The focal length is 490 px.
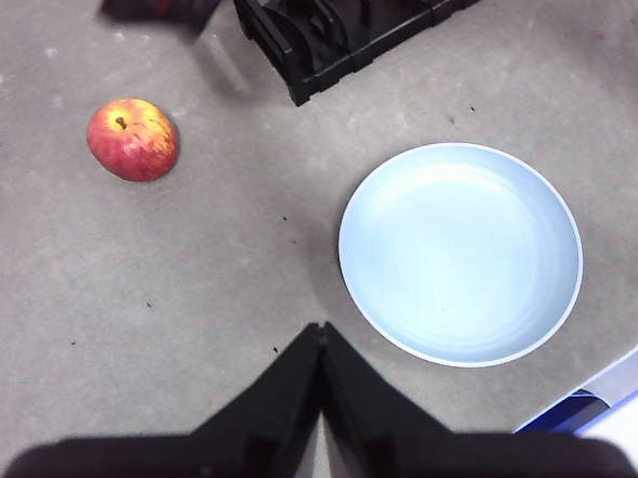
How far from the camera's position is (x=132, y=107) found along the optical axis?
17.72 inches

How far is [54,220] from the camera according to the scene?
0.487 metres

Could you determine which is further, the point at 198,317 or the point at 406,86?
the point at 406,86

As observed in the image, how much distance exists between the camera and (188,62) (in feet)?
1.789

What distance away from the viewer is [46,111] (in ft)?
1.765

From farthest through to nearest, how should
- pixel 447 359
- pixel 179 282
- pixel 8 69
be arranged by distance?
pixel 8 69 → pixel 179 282 → pixel 447 359

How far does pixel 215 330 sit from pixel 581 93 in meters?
0.416

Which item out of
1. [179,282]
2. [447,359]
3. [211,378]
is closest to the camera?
[447,359]

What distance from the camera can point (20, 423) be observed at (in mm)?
419

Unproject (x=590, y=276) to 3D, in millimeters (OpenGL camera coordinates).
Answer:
(232, -32, -422)

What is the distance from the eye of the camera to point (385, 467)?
56 millimetres

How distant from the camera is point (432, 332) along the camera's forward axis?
16.16 inches

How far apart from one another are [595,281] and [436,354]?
15.3 cm

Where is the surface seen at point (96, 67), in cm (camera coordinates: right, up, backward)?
(-24.9, 19.2, -55.4)

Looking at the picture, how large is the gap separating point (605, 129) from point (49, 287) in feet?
1.785

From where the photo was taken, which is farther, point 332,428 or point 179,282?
point 179,282

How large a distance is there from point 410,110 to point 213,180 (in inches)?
8.29

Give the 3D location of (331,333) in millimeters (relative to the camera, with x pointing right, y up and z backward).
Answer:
(3, -23, -120)

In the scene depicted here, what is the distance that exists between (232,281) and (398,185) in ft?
0.579

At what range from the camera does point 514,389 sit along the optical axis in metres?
0.396

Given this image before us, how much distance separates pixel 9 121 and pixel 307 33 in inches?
13.23

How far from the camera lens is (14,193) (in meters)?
0.503

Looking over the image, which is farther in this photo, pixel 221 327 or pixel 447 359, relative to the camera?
pixel 221 327
